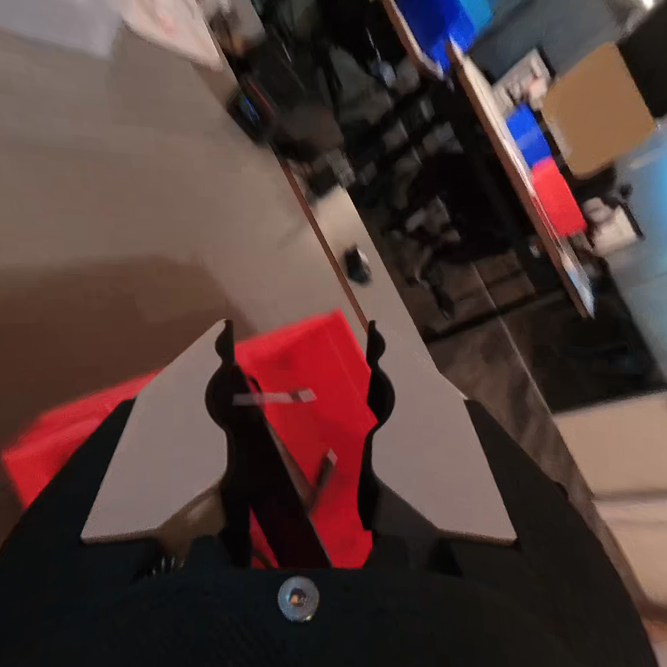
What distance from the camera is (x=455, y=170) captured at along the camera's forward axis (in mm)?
1889

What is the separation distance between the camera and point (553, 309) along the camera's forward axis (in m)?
3.634

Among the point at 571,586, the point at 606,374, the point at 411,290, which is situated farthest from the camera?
the point at 606,374

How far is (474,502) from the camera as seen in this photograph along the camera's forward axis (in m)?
0.068

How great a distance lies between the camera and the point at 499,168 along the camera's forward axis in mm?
1631

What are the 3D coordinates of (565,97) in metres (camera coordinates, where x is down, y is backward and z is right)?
(-0.836, -1.405, 0.819)

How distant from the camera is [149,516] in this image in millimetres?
60

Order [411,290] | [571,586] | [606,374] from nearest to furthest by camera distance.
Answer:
[571,586], [411,290], [606,374]

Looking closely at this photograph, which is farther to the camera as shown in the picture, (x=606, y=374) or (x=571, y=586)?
(x=606, y=374)

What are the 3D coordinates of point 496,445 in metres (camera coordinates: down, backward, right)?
(0.026, -0.082, 0.036)

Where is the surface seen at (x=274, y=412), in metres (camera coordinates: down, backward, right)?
(0.092, -0.392, -0.069)

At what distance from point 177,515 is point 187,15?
745 mm

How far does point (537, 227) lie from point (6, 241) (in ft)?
5.515

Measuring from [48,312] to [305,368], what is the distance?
25.5 cm

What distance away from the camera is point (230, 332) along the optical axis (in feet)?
0.439

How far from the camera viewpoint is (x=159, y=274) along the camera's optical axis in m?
0.355

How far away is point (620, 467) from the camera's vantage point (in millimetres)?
3625

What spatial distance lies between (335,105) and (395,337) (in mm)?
2850

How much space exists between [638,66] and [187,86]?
1475 millimetres

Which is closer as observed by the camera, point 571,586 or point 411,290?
point 571,586

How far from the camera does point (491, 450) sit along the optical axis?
8.0 centimetres

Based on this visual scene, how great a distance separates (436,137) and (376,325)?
13.993ft

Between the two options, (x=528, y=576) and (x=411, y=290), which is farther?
(x=411, y=290)
